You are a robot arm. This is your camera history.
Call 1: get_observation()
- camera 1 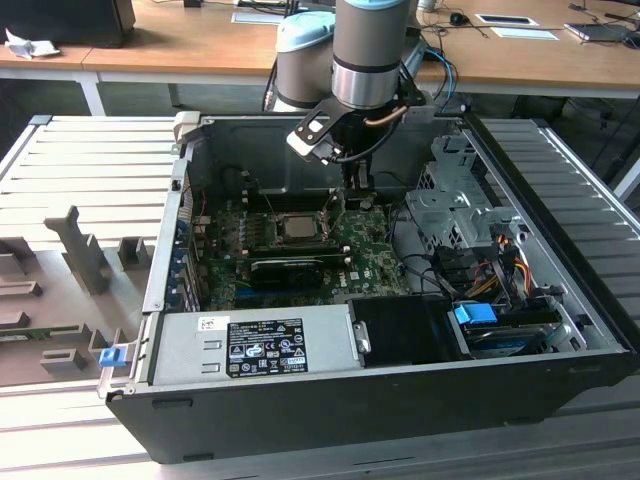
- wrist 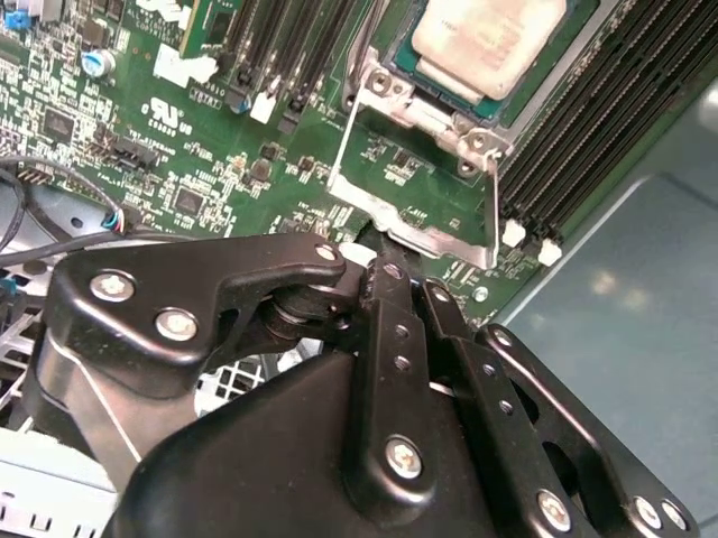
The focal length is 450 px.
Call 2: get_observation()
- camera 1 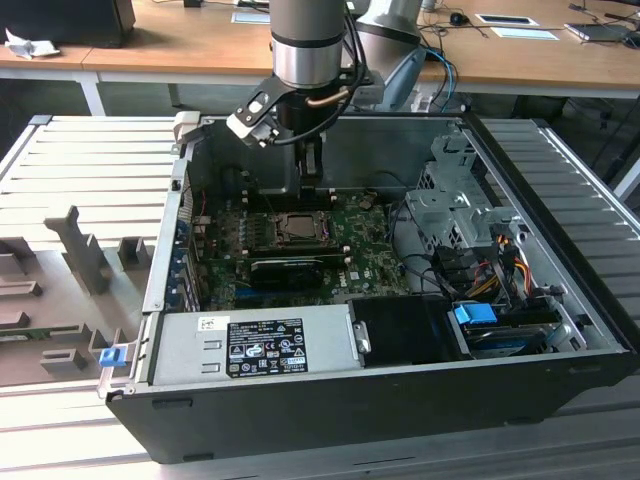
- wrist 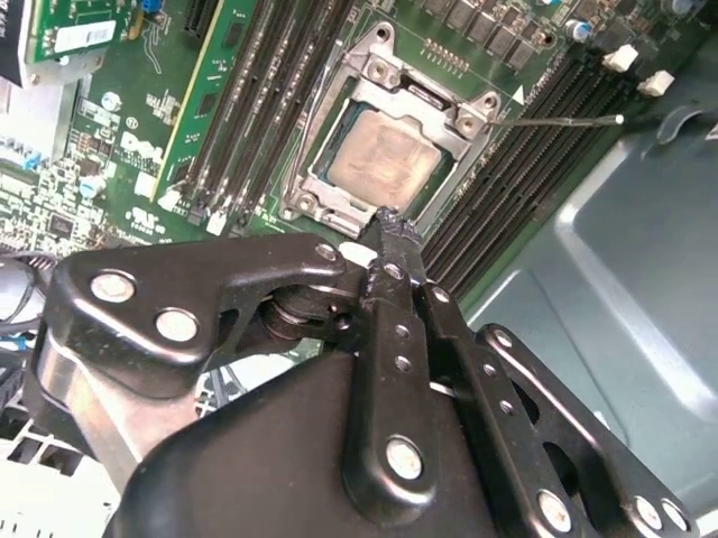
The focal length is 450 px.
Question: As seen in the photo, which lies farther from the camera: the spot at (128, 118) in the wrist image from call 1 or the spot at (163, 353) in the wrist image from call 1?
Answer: the spot at (128, 118) in the wrist image from call 1

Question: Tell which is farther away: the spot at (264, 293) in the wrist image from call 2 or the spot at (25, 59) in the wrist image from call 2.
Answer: the spot at (25, 59) in the wrist image from call 2

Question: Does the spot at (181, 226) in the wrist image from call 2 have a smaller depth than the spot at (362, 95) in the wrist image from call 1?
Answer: no

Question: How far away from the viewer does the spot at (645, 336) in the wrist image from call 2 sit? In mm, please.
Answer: 157 mm

